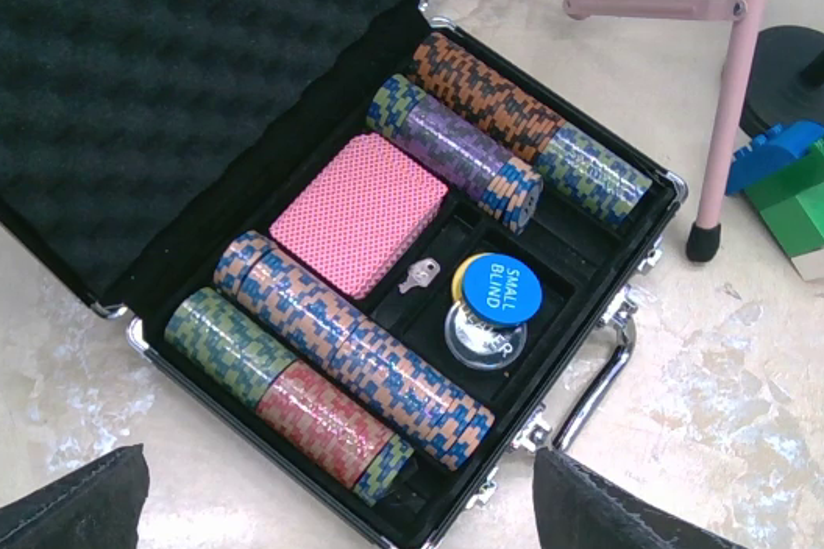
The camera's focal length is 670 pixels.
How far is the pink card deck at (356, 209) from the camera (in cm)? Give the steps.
Real size ~ 7.4 cm
Opposite edges: (317, 175), (405, 252)
Size in pixels = sqrt((405 - 317)**2 + (252 - 175)**2) = 117 px
Depth = focal length * real size / size in pixels = 670 * 7.4 / 117 = 42.4 cm
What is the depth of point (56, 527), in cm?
10.2
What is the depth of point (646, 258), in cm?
41.0
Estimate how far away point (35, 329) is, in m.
0.403
